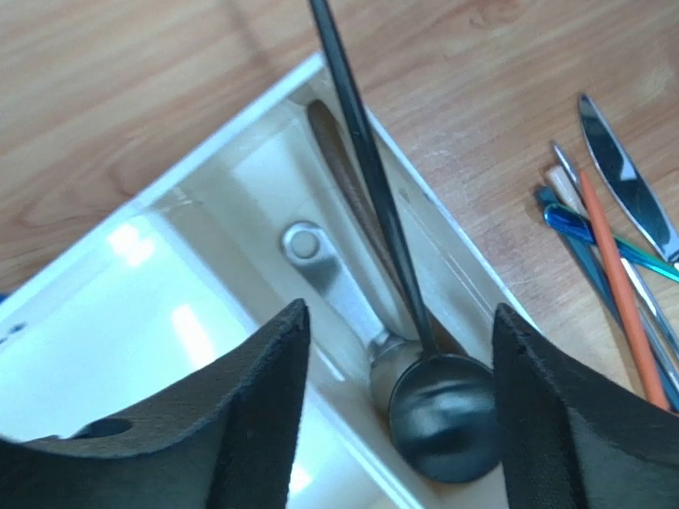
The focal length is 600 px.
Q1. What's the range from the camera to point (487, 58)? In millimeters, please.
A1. 265

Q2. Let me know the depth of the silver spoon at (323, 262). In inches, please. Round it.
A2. 11

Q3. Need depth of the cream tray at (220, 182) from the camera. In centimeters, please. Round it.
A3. 26

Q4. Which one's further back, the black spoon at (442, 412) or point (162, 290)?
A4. point (162, 290)

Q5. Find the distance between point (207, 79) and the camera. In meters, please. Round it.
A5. 0.26

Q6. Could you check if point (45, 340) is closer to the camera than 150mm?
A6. No.

